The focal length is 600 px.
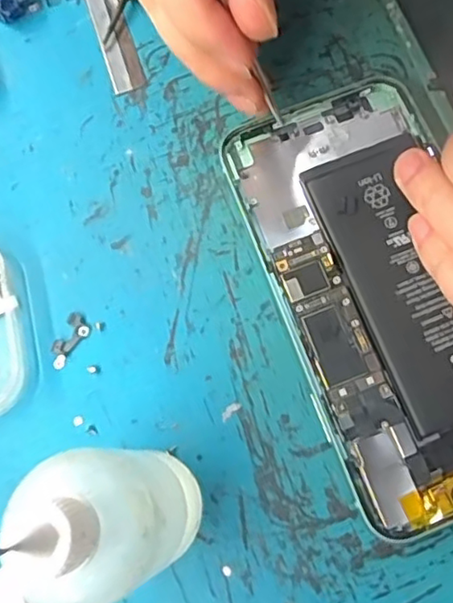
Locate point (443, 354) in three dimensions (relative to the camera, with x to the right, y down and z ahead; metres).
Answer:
(0.070, 0.017, 0.189)

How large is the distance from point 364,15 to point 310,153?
65 millimetres

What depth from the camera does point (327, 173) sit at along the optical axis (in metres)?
0.210

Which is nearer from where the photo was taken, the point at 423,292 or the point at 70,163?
the point at 423,292

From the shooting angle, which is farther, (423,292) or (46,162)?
(46,162)

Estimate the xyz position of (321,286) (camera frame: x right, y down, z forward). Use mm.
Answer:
(32, -5, 201)

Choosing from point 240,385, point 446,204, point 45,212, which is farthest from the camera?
point 45,212

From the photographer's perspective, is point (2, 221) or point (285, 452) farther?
point (2, 221)

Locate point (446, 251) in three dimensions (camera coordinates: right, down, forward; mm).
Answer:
(68, -16, 180)

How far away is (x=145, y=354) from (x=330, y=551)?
0.283 feet

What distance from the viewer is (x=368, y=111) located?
0.219 meters

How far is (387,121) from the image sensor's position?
0.217 meters

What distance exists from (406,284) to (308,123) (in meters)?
0.073

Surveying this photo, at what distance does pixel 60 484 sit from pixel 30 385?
7.7 cm

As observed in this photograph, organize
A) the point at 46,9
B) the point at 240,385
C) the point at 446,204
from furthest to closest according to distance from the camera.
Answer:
the point at 46,9
the point at 240,385
the point at 446,204

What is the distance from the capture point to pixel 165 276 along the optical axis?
21.7 cm

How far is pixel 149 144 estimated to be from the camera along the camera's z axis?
23.2 cm

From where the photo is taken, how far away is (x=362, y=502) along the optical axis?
0.181m

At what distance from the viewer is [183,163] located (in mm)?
227

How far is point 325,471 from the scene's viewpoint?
192mm

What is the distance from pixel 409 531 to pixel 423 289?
7.4cm

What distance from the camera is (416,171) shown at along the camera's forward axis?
0.632ft

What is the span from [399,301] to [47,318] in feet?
0.396
